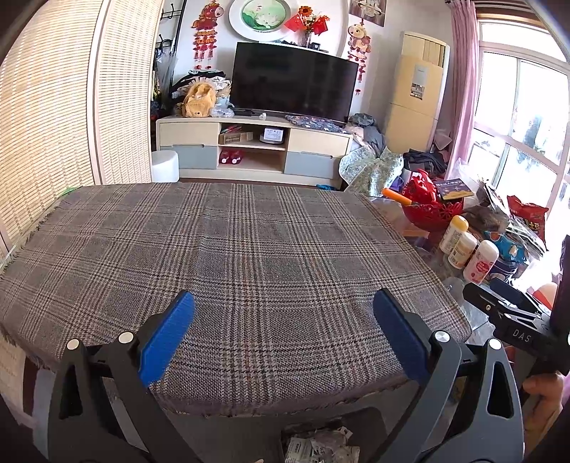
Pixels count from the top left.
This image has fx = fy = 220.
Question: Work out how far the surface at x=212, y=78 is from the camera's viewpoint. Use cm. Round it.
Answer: Close to 134 cm.

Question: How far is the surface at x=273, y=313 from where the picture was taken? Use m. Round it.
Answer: About 0.28 m.

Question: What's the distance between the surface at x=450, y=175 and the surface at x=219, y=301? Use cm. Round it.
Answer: It's about 191 cm.

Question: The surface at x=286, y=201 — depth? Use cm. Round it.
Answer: The depth is 55 cm.

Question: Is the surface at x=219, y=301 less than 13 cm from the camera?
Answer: nope

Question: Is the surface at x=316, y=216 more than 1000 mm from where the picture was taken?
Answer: nope

